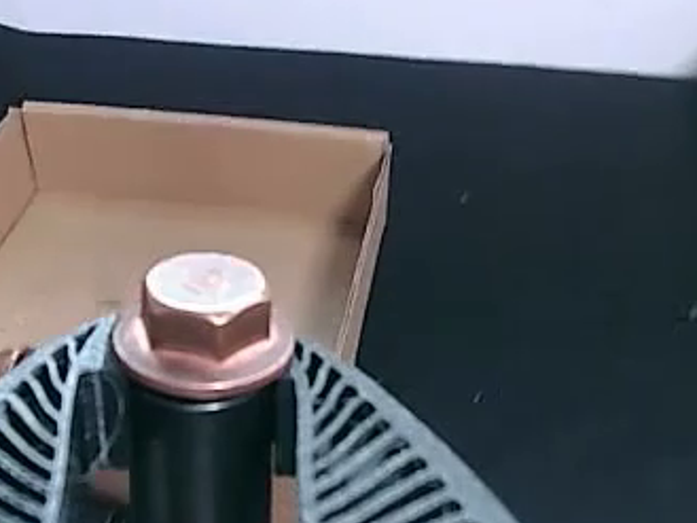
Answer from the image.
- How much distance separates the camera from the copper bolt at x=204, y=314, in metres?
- about 0.112 metres
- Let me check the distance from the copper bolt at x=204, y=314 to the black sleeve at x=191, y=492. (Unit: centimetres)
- about 2.4 centimetres
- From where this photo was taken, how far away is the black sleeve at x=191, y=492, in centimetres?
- about 12.0 centimetres
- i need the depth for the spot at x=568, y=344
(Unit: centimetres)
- about 34.6 centimetres
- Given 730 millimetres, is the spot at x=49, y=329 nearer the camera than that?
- yes
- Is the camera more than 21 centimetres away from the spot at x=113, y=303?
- yes
